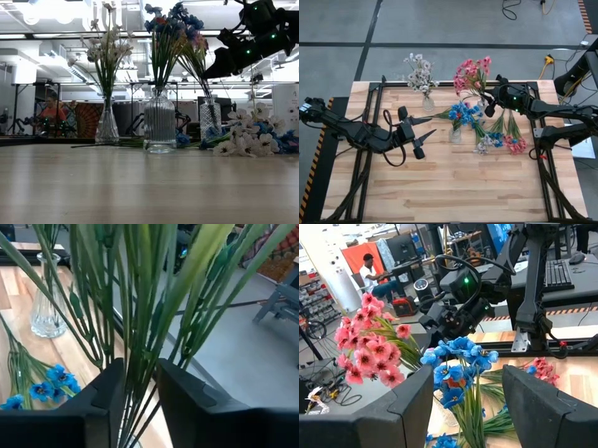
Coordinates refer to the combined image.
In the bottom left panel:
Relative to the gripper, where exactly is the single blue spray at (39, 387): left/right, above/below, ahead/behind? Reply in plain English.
12.2 centimeters left, 10.1 centimeters down and 12.4 centimeters forward from the fingertips.

